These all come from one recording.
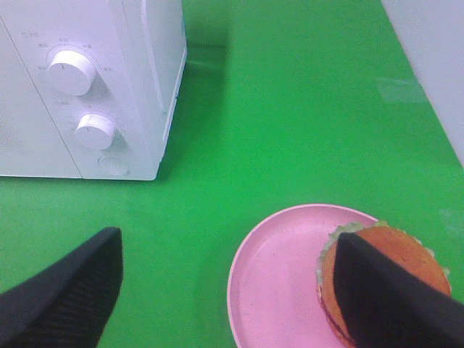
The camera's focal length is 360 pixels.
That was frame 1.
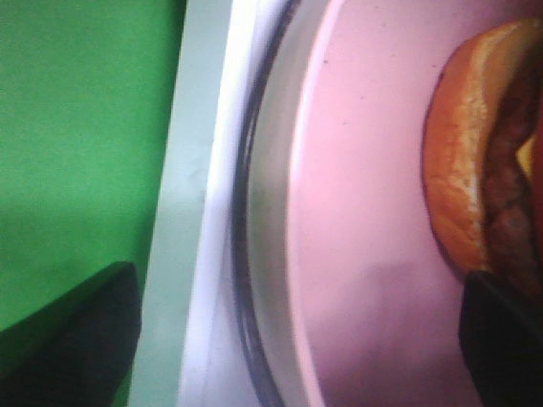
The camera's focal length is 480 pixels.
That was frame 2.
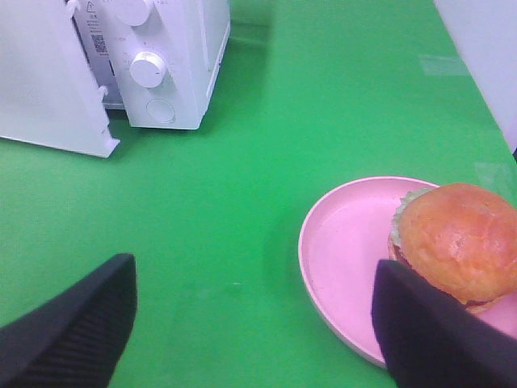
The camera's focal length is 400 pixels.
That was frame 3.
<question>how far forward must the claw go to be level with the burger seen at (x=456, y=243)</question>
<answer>Around 17.0cm forward.</answer>
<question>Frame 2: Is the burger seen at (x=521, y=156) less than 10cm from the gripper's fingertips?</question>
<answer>yes</answer>
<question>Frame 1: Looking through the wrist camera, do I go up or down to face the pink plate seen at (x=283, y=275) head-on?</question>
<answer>The gripper should go down.</answer>
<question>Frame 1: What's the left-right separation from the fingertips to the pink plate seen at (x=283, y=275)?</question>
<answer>About 5.7cm to the right, I think.</answer>
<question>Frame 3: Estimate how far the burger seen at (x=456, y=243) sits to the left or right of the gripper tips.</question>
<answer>That's 15.6cm to the right.</answer>
